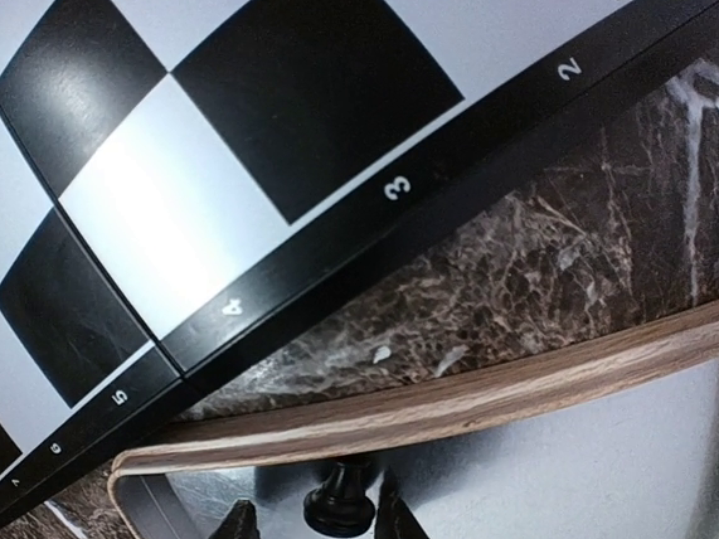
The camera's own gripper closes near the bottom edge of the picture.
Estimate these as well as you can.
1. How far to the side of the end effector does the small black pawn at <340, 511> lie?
For the small black pawn at <340, 511>: 0.5 centimeters to the right.
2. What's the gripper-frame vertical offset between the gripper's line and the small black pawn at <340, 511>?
Looks like 1.1 centimeters up.
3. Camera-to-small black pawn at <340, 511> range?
Roughly 8.3 centimeters from the viewpoint.
